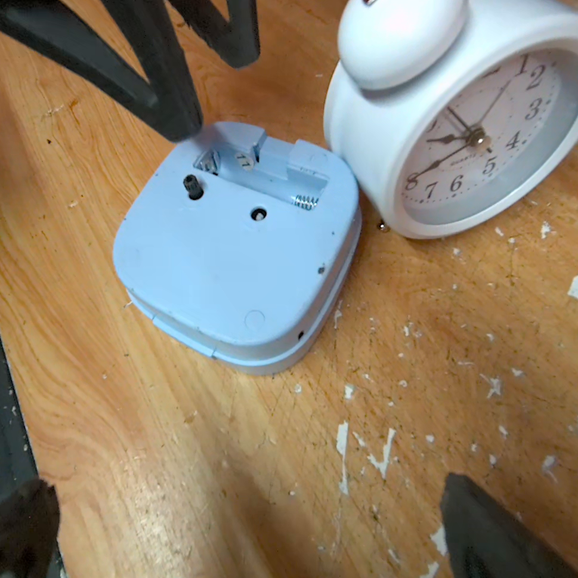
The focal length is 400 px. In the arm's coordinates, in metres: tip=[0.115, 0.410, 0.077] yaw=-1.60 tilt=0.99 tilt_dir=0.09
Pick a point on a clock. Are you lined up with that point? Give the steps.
Clock: at (474, 70)
Going straight down, the gripper lands at: (278, 505)
Offset right in the image ≈ 0.068 m
Offset up in the image ≈ 0.096 m
Image right, in the arm's axes = (cos(yaw), sin(yaw)) = (cos(-1.60), sin(-1.60)) = (-0.029, -1.000)
Image up, in the arm's axes = (-sin(yaw), cos(yaw)) = (1.000, -0.029)
Move = offset right × image right + offset up × image up = 0.068 × (-0.029, -1.000) + 0.096 × (1.000, -0.029) = (0.094, -0.071) m
New position = tip + move = (0.115, 0.410) + (0.094, -0.071) = (0.209, 0.339) m
Distance to move = √(0.094² + (-0.071)²) = 0.118 m
Lined up (within 0.02 m)? 0.118 ≥ 0.02, so no
